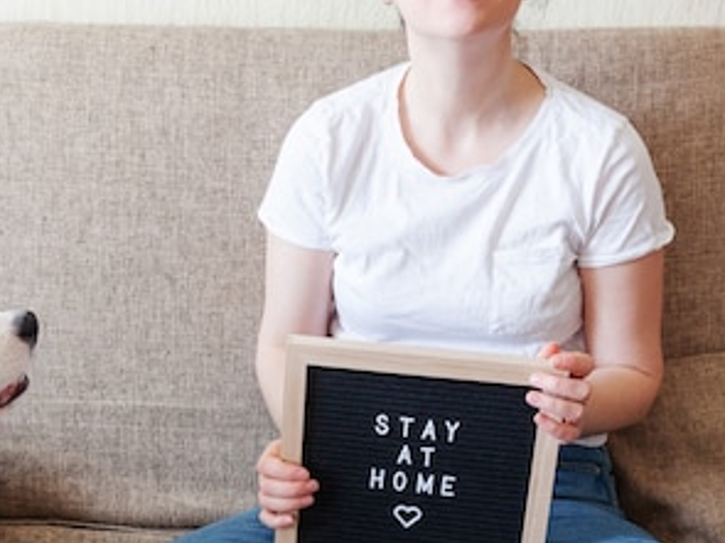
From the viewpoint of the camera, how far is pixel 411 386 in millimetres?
1425

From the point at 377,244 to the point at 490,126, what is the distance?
205 millimetres

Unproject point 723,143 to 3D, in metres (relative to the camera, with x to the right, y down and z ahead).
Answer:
(0.50, -0.18, 1.84)

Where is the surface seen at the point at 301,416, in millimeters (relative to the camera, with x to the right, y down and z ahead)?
(-70, 164, 1452)

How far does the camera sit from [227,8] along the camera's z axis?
2.03m

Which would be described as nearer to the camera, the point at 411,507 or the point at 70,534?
the point at 411,507

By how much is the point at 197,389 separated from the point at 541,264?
53cm

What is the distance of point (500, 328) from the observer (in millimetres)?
1600

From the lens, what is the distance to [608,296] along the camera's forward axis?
64.0 inches

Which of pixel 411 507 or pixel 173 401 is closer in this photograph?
pixel 411 507

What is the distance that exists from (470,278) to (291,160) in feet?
0.90

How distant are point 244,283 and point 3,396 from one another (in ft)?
1.38

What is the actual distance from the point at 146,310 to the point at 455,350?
0.56 metres

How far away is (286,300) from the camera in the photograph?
167 centimetres

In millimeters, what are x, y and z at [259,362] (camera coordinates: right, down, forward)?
(-136, 120, 1685)

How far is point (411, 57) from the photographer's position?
1.64 metres

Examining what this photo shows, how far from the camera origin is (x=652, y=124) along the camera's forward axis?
1.84m

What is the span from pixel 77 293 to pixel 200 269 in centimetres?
18

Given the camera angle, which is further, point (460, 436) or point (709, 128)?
point (709, 128)

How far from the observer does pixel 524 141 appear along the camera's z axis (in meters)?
1.62

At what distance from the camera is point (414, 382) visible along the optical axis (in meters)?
1.42
